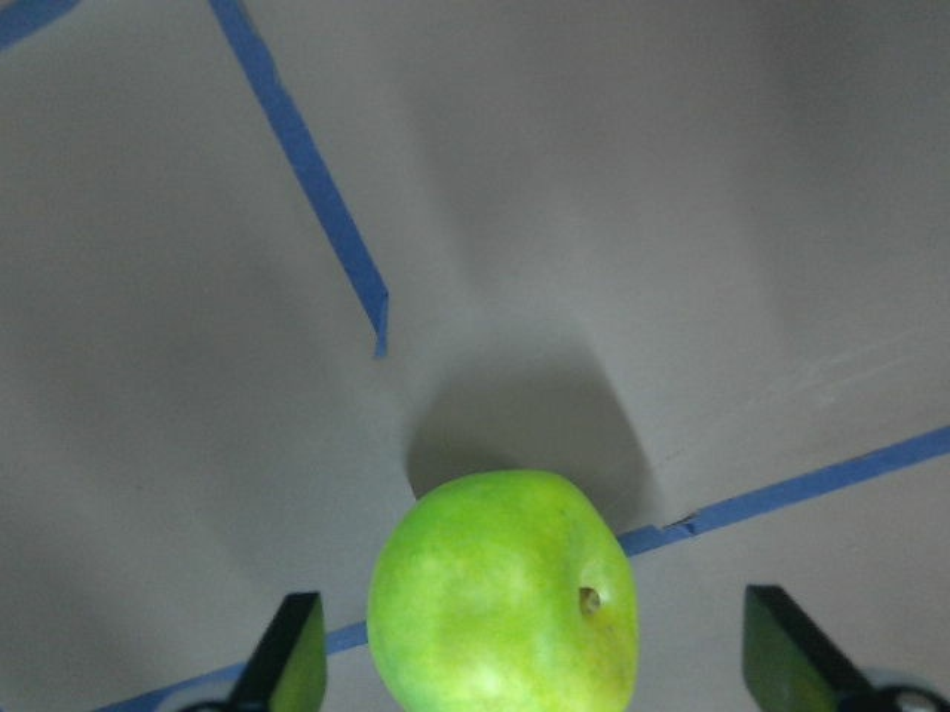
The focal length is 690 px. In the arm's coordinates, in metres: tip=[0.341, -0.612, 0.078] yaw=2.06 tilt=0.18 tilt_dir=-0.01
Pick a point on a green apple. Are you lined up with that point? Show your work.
Green apple: pixel (502, 594)
Going straight down, the gripper lands at: (531, 516)
Gap right in the picture ≈ -0.008 m
Gap up in the picture ≈ -0.016 m
Picture right, in the arm's axes = (cos(yaw), sin(yaw)) = (cos(2.06), sin(2.06)) = (-0.470, 0.883)
Picture up, in the arm's axes = (-sin(yaw), cos(yaw)) = (-0.883, -0.470)
Move = gap right × picture right + gap up × picture up = -0.008 × (-0.470, 0.883) + (-0.016) × (-0.883, -0.470) = (0.018, 0.000) m
Target = tip + move = (0.341, -0.612) + (0.018, 0.000) = (0.359, -0.612) m
Length of the move = √(0.018² + 0.000²) = 0.018 m
Lined up (within 0.02 m)? 0.018 < 0.02, so yes
